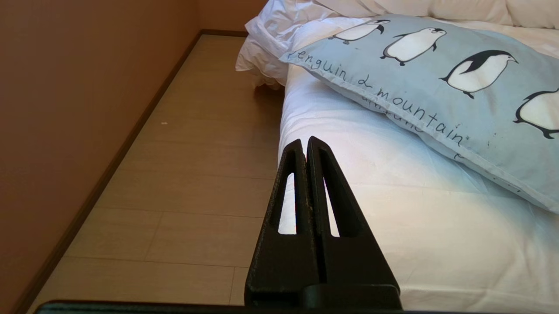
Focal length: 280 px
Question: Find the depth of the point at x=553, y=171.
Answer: Roughly 35.6 cm.

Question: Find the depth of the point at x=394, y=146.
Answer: Roughly 51.2 cm.

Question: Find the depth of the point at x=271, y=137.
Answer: Roughly 141.8 cm.

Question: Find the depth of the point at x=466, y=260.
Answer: Roughly 37.3 cm.

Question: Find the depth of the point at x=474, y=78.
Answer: Roughly 44.2 cm.

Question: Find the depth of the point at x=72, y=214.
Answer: Roughly 98.0 cm.

